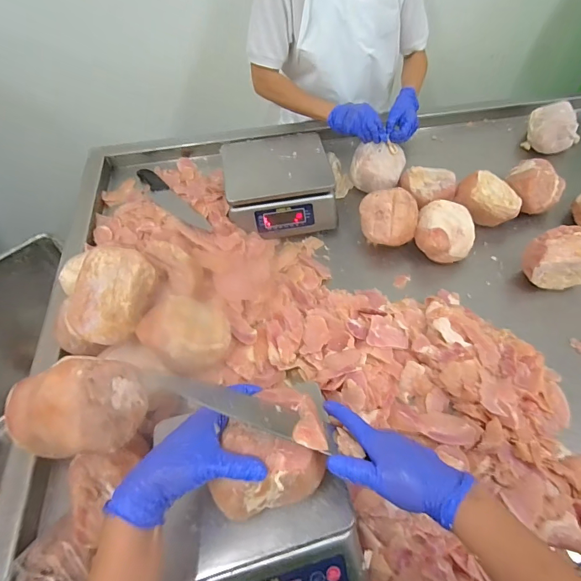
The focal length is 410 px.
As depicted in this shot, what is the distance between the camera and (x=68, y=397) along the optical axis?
51.7cm

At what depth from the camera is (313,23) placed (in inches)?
34.01

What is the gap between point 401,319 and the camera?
735 mm

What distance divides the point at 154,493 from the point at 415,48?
1080 mm

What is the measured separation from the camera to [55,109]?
5.296ft

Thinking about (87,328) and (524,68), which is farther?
(524,68)

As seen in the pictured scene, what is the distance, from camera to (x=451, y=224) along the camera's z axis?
77.9 cm

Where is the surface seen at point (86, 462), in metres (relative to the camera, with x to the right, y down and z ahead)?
(-0.265, 0.225, 0.585)

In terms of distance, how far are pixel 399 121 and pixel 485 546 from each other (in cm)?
80.3

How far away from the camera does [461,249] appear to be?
78.3cm

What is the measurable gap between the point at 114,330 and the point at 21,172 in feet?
4.425

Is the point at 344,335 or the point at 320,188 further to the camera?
the point at 320,188

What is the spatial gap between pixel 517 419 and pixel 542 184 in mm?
545

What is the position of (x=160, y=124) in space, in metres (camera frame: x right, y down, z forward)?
(-0.553, -0.732, 1.799)

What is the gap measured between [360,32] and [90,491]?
0.984m

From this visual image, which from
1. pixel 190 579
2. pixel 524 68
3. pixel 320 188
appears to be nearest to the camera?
pixel 190 579

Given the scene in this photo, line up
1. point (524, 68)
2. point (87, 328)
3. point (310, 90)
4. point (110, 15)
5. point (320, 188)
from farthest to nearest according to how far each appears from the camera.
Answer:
point (110, 15), point (524, 68), point (310, 90), point (320, 188), point (87, 328)

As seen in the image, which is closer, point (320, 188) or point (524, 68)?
point (320, 188)

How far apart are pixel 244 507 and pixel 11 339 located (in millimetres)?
1170

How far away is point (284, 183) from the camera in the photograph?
0.843m

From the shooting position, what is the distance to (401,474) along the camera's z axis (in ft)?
1.345

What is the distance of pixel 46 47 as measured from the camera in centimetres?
152.9

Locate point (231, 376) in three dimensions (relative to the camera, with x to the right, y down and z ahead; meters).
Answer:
(-0.092, 0.140, 0.700)
